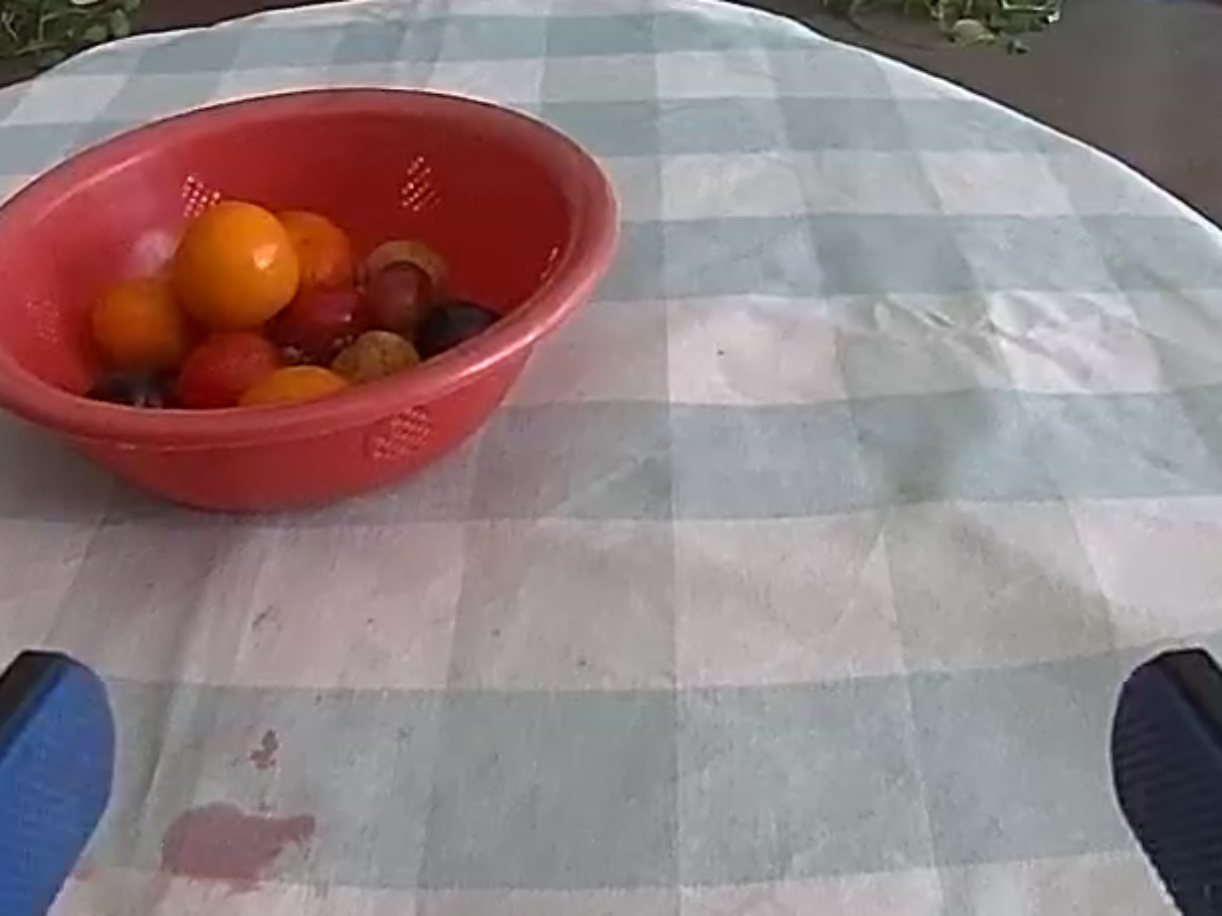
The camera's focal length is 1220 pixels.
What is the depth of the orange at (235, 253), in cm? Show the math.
Physical span: about 3.8 cm
Endpoints: (235, 201), (235, 328)
Span in pixels = 328 - 201 = 127 px
Depth = focal length * physical span / span in pixels = 1220 * 3.8 / 127 = 36.5 cm
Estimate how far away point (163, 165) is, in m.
0.399
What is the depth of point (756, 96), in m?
0.539
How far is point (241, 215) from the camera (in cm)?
35.1
